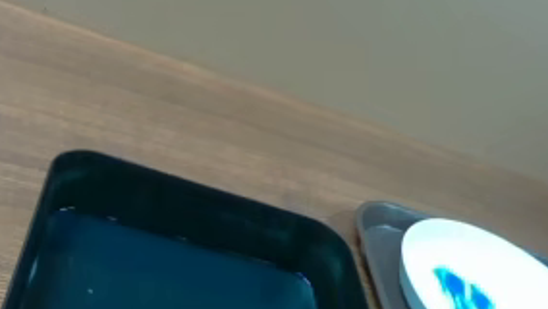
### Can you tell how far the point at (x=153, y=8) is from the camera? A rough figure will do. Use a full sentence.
From the viewpoint of this photo, the point at (x=153, y=8) is 23 inches away.

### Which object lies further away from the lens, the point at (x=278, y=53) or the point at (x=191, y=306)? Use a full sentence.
Given the point at (x=278, y=53) and the point at (x=191, y=306), the farther one from the lens is the point at (x=278, y=53).

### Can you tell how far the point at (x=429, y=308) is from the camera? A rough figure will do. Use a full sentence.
The point at (x=429, y=308) appears at a camera distance of 16 inches.

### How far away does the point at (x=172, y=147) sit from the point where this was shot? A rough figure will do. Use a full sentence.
From where the picture was taken, the point at (x=172, y=147) is about 19 inches away.

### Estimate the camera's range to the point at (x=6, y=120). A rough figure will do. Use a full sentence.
The depth of the point at (x=6, y=120) is 16 inches.

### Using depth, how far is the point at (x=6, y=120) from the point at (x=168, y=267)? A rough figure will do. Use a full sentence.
A string stretched from the point at (x=6, y=120) to the point at (x=168, y=267) would measure 6 inches.

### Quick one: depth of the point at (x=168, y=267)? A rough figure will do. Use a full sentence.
The point at (x=168, y=267) appears at a camera distance of 14 inches.

